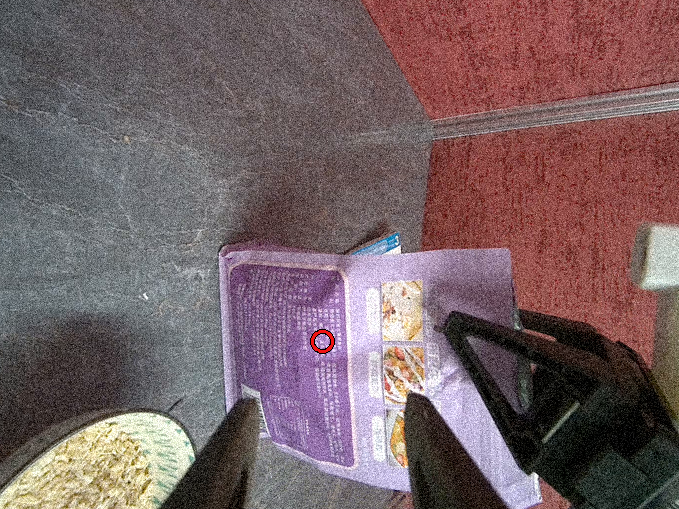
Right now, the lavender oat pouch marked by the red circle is 14.7 centimetres from the gripper tips.
